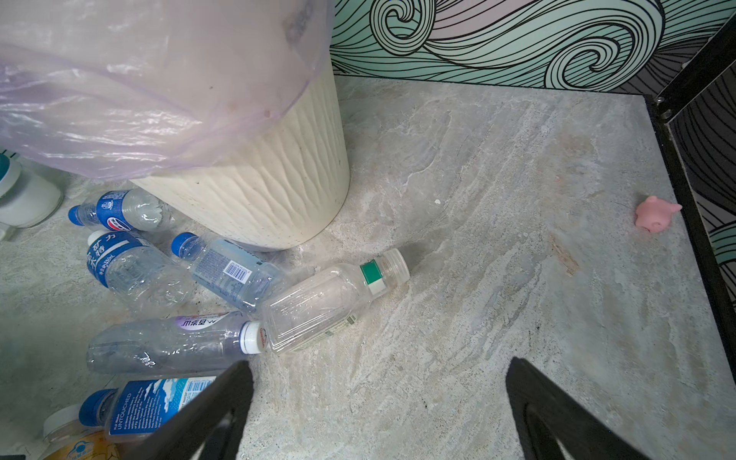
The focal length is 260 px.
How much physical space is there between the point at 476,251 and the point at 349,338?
191mm

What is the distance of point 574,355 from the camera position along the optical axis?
0.28 m

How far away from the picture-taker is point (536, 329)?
0.30m

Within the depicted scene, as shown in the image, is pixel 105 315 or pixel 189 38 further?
pixel 105 315

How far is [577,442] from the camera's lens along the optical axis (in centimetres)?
6.2

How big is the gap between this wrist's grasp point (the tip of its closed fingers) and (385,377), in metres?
0.22

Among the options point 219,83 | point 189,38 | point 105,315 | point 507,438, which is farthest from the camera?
point 105,315

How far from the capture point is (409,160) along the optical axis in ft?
1.37

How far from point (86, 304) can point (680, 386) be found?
71.6 cm

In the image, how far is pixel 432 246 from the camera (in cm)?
35.0

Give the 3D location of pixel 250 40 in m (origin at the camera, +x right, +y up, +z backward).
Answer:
(-0.076, 0.103, -0.154)

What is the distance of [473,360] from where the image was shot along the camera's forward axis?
11.29 inches

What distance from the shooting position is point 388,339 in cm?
30.4

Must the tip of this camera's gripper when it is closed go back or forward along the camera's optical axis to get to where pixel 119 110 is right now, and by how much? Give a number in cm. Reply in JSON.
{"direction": "forward", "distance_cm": 3.9}

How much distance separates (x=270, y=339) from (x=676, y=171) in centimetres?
58.0

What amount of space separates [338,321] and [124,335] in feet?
0.77

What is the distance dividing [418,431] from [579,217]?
0.32 metres

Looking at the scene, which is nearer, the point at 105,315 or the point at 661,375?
the point at 661,375

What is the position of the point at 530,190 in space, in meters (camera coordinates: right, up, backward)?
(0.220, 0.048, -0.375)

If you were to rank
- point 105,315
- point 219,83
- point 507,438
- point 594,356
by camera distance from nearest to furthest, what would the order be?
point 219,83 → point 507,438 → point 594,356 → point 105,315

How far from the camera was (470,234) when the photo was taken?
1.157 feet

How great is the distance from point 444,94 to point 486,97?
0.07 meters

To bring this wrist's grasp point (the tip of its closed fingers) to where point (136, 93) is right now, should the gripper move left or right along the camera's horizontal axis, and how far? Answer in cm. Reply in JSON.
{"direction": "left", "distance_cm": 12.1}

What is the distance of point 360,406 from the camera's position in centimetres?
27.7

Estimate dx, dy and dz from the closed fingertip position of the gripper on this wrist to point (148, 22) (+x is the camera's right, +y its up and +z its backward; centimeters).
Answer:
(-10.3, 13.6, -2.2)

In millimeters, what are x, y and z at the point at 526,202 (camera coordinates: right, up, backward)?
(208, 31, -367)

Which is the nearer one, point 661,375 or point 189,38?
point 189,38
